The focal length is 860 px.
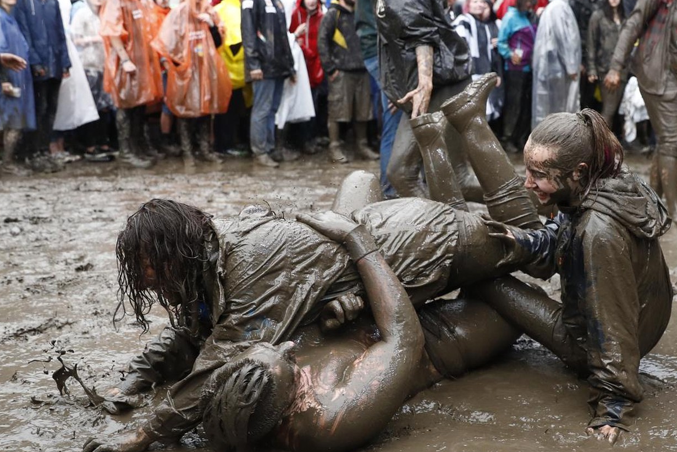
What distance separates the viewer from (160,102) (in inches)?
425

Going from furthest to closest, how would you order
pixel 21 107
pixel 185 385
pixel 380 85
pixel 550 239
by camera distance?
pixel 21 107
pixel 380 85
pixel 550 239
pixel 185 385

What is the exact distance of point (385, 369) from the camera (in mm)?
3190

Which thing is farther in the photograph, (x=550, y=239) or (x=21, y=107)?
(x=21, y=107)

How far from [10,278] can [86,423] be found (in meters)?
2.38

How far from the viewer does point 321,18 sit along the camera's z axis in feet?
35.4

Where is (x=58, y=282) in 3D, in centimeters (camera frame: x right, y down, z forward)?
(-178, 36, 544)

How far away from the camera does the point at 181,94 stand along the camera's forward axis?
1021cm

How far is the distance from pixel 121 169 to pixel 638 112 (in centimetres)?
649

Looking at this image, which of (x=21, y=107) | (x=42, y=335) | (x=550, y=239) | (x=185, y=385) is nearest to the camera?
(x=185, y=385)

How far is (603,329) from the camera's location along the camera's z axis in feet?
10.9

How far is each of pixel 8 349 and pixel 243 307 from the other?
1.71 meters

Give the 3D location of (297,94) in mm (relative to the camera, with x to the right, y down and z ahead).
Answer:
(-502, -1613, 10623)

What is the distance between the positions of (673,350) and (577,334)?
2.57 ft

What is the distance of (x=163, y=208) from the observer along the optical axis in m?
3.21

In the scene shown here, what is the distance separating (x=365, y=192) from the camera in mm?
4263

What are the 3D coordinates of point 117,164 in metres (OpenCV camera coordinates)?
(-2.63, -0.73, 10.23)

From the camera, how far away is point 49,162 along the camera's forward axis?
9.87m

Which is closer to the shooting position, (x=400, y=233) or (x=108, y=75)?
(x=400, y=233)

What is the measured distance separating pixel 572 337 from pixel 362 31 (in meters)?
3.73

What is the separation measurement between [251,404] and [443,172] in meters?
2.01

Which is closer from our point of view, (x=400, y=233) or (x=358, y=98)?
(x=400, y=233)

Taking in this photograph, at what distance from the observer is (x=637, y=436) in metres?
3.25
